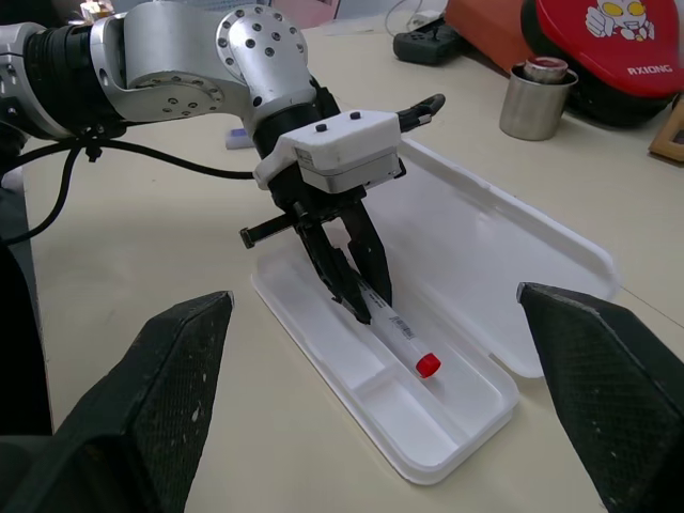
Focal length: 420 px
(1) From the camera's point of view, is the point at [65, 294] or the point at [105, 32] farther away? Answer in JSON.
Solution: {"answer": "point at [65, 294]"}
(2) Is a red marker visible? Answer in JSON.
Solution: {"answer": true}
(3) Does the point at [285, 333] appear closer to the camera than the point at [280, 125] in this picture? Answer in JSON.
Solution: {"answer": false}
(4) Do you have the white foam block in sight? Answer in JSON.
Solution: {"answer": false}
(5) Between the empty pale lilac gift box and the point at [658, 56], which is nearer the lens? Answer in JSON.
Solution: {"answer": null}
